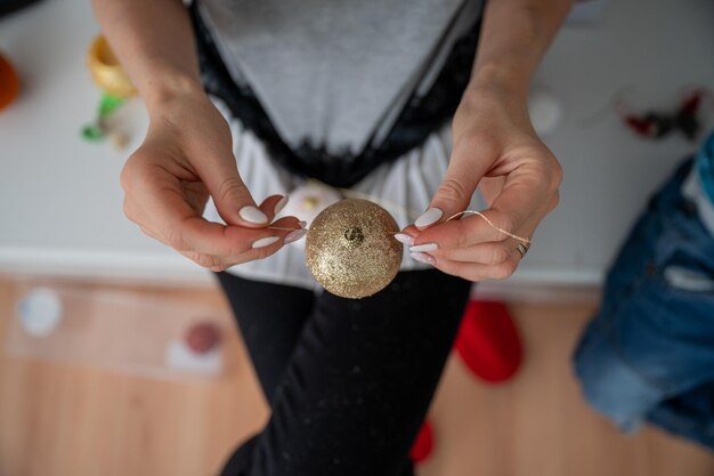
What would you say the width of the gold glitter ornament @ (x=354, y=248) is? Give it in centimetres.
About 5.5 cm.
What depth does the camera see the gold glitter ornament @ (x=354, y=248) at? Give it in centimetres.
About 42.9 cm.
